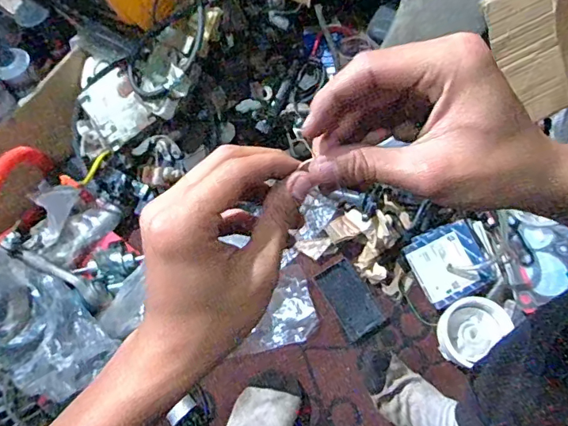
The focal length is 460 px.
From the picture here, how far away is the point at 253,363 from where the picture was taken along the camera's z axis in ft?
2.41

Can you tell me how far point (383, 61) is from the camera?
8.52 inches

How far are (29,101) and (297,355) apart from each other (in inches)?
23.89

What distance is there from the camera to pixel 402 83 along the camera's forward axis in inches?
8.63

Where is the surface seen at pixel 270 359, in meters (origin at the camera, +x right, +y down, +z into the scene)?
(-0.021, 0.232, 0.737)

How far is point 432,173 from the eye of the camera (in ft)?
0.73

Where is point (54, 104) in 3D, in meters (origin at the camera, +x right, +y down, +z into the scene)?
(-0.396, -0.186, 0.794)

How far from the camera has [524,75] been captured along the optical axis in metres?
0.64

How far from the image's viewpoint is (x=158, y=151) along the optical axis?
76.2cm

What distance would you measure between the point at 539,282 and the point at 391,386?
0.30 metres

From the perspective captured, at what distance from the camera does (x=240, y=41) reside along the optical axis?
78.8 cm

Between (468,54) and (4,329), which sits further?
(4,329)

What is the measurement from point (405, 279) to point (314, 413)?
0.26m

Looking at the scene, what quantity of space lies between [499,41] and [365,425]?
0.57m

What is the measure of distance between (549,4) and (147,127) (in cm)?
61.0

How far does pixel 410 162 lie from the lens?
224mm

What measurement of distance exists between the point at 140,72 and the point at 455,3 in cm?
49.2

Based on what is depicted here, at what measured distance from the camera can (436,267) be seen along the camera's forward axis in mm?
731

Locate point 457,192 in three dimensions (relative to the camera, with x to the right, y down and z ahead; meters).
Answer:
(0.086, -0.010, 0.232)

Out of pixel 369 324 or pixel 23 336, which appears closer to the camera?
pixel 23 336

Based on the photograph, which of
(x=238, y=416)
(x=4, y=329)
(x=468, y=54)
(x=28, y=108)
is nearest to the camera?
(x=468, y=54)

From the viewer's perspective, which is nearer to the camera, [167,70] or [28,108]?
[167,70]

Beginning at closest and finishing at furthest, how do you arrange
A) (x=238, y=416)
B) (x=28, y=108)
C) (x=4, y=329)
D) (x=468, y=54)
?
(x=468, y=54)
(x=4, y=329)
(x=238, y=416)
(x=28, y=108)
